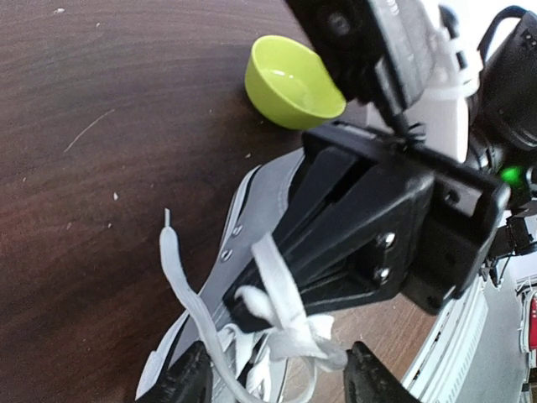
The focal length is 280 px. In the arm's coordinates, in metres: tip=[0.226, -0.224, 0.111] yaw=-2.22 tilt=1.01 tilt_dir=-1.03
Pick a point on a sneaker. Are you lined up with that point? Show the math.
Sneaker: at (248, 361)
Spot straight below the gripper: (229, 352)
Error right in the picture ≈ 0.013 m
Error up in the picture ≈ -0.005 m
Picture right, in the arm's axes = (cos(yaw), sin(yaw)) = (cos(-2.22), sin(-2.22)) = (-0.605, -0.797)
Picture up, in the arm's axes = (-sin(yaw), cos(yaw)) = (0.797, -0.605)
Move = error right × picture right + error up × picture up = 0.013 × (-0.605, -0.797) + (-0.005) × (0.797, -0.605) = (-0.012, -0.007) m
Target = tip + move = (0.226, -0.224) + (-0.012, -0.007) = (0.214, -0.231) m
Length of the move = √((-0.012)² + (-0.007)²) = 0.014 m
Lined up (within 0.02 m)? 0.014 < 0.02, so yes
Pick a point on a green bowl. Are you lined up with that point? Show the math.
Green bowl: at (291, 88)
Spot straight below the gripper: (229, 352)
Error right in the picture ≈ 0.061 m
Error up in the picture ≈ 0.266 m
Picture right, in the arm's axes = (cos(yaw), sin(yaw)) = (cos(-2.22), sin(-2.22)) = (-0.605, -0.797)
Picture up, in the arm's axes = (-sin(yaw), cos(yaw)) = (0.797, -0.605)
Move = error right × picture right + error up × picture up = 0.061 × (-0.605, -0.797) + 0.266 × (0.797, -0.605) = (0.175, -0.210) m
Target = tip + move = (0.226, -0.224) + (0.175, -0.210) = (0.401, -0.434) m
Length of the move = √(0.175² + (-0.210)²) = 0.273 m
Lined up (within 0.02 m)? 0.273 ≥ 0.02, so no
